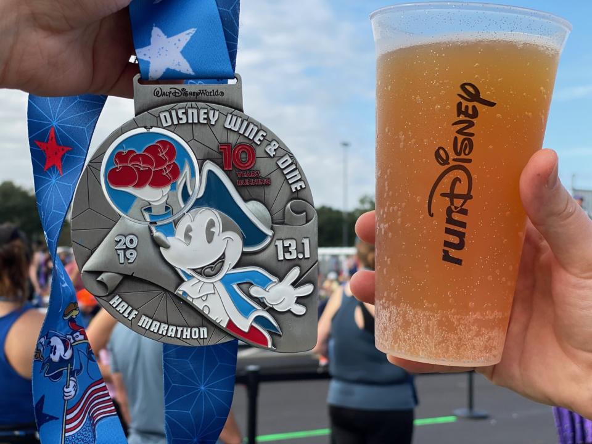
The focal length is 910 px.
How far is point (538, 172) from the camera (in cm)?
34.5
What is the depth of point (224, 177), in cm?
32.6
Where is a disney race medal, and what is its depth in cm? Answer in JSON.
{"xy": [199, 225], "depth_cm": 32.6}
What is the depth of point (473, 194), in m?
0.342
